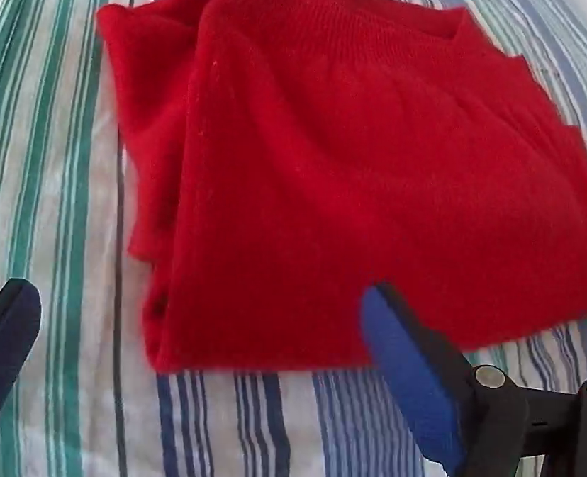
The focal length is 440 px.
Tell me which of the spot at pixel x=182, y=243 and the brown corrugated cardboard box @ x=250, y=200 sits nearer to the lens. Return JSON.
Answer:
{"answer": null}
Locate a red knitted sweater and estimate the distance from the camera (mm). Return JSON.
Answer:
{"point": [346, 163], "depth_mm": 206}
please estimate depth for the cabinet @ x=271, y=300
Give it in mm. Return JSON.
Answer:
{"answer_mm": null}
